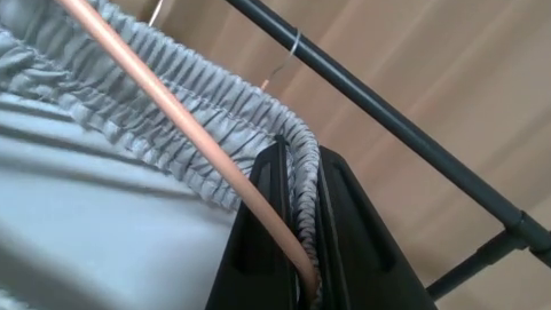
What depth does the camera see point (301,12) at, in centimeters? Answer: 57.7 centimeters
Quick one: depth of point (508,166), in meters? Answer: 0.649 meters
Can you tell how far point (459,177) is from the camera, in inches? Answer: 13.7 inches
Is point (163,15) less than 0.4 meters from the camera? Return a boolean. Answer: false
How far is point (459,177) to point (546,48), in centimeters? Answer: 34.7 centimeters
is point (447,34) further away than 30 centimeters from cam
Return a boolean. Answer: true
